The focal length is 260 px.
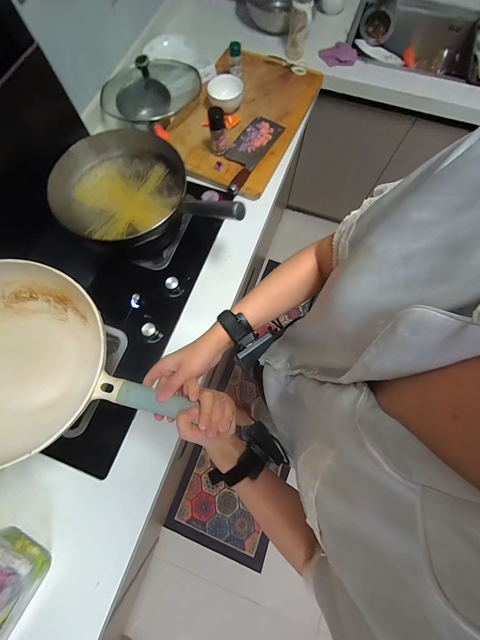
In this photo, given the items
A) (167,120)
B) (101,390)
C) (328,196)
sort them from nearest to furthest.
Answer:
1. (101,390)
2. (167,120)
3. (328,196)

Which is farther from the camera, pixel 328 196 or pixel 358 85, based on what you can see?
pixel 328 196

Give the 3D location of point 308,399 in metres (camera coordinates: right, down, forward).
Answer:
(0.084, 0.097, 0.318)

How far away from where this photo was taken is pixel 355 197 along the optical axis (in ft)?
4.705

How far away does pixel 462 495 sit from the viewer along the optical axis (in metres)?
0.132

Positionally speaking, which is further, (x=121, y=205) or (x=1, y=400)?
(x=121, y=205)

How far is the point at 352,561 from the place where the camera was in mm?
186

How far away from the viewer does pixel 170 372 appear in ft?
1.279

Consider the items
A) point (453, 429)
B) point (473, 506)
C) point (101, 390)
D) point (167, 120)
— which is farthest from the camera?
point (167, 120)

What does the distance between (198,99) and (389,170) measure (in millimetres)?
972

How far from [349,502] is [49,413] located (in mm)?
472

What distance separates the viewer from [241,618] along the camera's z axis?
1.587 m

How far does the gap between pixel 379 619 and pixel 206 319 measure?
634mm

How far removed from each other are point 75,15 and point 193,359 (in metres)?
0.908

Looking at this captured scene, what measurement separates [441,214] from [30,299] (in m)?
0.598

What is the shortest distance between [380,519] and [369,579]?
3.8cm

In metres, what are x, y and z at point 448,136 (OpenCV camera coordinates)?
(0.843, -0.744, 1.057)

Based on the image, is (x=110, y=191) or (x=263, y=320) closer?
(x=263, y=320)

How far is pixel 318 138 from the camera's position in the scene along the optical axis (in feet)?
3.715

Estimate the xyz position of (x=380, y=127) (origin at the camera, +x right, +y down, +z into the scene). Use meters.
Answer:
(0.560, -0.769, 1.040)

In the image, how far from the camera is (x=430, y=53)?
3.158 feet

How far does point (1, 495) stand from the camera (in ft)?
1.823

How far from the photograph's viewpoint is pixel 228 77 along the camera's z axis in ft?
2.481
